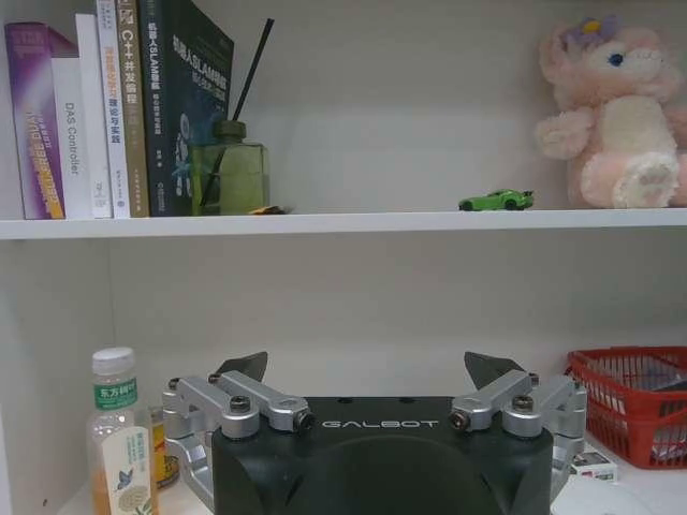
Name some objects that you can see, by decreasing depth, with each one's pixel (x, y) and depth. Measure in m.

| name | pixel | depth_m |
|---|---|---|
| pink plush toy | [613, 85] | 0.553 |
| red plastic basket | [638, 406] | 0.545 |
| small white box | [590, 462] | 0.542 |
| yellow can | [166, 467] | 0.537 |
| green glass bottle | [230, 175] | 0.519 |
| black book | [187, 59] | 0.500 |
| green toy car | [506, 199] | 0.466 |
| white book | [75, 177] | 0.453 |
| white book | [97, 160] | 0.449 |
| purple book | [31, 47] | 0.438 |
| plastic juice bottle | [121, 466] | 0.438 |
| brown book | [128, 19] | 0.435 |
| white book | [111, 27] | 0.435 |

